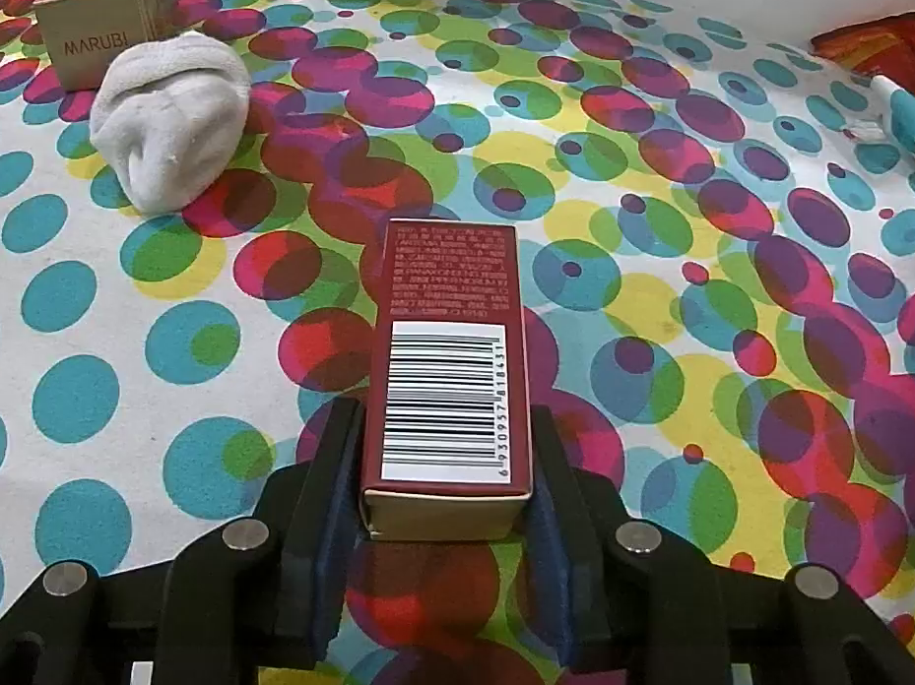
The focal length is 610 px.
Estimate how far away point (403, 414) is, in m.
0.102
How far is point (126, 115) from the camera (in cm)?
14.5
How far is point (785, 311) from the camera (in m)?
0.158
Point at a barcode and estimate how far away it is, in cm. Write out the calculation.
Location: (443, 432)
Edge pixels: (385, 400), (507, 404)
Size in pixels = sqrt((507 - 385)**2 + (404 - 400)**2) = 122 px
True size ~ 2.1 cm
Distance = focal length * true size / size in pixels = 610 * 2.1 / 122 = 10.5 cm
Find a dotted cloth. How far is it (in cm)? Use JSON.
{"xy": [0, 374], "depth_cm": 12.7}
